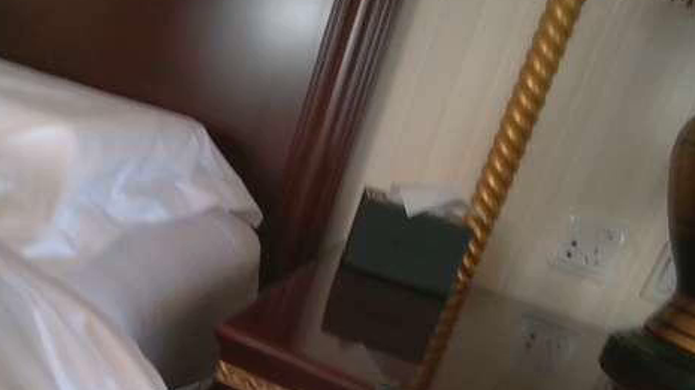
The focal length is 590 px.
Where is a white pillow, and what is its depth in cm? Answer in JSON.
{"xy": [59, 163], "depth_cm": 61.2}
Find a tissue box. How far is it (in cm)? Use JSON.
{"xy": [417, 250], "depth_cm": 78.6}
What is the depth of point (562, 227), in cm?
90.9
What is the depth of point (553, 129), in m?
0.882
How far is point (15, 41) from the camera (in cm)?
103.4
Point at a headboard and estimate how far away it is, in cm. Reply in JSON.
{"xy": [232, 17], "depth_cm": 91.5}
